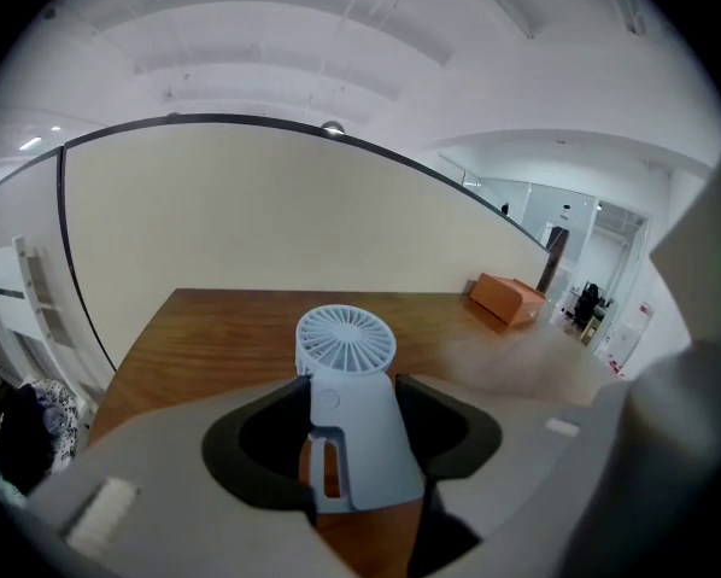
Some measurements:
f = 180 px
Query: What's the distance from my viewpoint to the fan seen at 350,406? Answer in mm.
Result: 84
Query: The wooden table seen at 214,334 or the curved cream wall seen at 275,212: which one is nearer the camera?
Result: wooden table
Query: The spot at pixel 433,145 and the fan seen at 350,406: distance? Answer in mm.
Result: 3426
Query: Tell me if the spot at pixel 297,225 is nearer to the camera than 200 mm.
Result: No.
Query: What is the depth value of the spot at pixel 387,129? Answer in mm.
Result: 2871
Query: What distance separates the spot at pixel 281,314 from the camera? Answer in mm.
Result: 241
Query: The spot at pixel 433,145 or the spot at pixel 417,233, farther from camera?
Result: spot at pixel 433,145
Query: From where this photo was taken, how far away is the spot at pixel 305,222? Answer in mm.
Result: 270
